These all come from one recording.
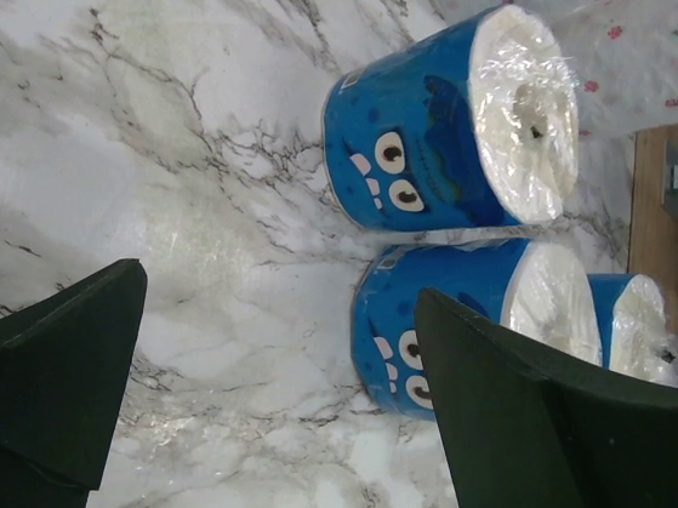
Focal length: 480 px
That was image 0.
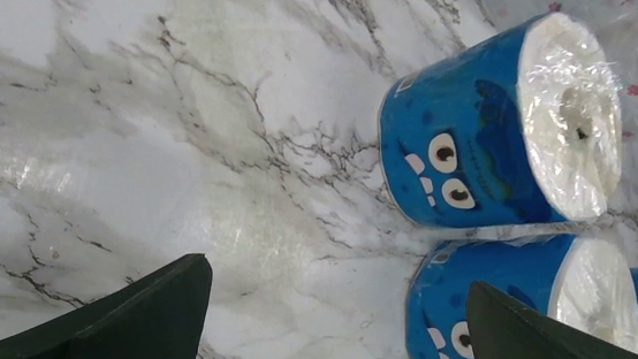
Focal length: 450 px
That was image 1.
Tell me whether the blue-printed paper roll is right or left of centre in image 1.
right
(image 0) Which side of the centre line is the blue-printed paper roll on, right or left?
right
